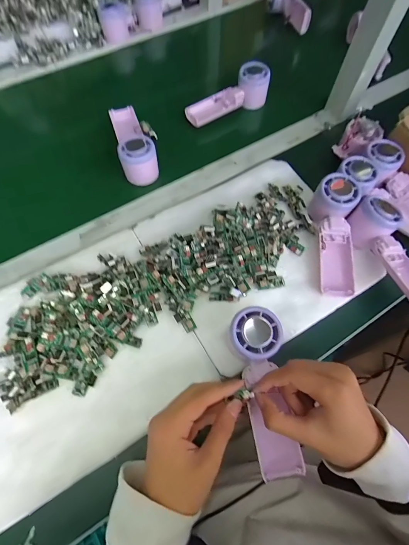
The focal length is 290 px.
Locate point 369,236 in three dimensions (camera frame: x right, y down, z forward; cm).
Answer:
(22.0, -4.9, 38.6)

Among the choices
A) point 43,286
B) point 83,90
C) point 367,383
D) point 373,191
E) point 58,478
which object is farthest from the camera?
point 83,90

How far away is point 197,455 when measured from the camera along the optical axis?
265 millimetres

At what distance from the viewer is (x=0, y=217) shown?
0.53 meters

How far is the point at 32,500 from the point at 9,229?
0.44 m

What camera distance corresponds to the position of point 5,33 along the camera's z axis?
56.8cm

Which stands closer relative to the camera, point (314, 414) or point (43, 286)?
point (314, 414)

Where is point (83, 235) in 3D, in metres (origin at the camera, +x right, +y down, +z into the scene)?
(-0.178, -0.054, 0.426)

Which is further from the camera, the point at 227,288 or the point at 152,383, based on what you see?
the point at 227,288

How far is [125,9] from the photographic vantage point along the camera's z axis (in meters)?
0.59

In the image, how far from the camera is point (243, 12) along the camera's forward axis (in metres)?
0.72

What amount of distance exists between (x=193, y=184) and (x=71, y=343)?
0.29 m

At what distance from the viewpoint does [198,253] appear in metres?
0.37

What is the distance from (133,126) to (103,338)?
0.36 metres

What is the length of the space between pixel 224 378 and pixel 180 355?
6.0cm

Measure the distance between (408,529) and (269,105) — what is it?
88.1cm

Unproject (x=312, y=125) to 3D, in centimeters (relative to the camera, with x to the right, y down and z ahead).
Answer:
(19.5, -26.4, 51.9)

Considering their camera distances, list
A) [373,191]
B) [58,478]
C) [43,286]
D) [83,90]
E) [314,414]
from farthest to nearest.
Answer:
[83,90], [373,191], [43,286], [58,478], [314,414]

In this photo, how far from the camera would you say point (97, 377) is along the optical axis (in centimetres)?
32.7

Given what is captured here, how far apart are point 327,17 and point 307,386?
3.379ft

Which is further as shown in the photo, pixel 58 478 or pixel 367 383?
pixel 367 383

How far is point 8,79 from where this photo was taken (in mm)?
580

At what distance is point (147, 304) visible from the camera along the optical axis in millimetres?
359
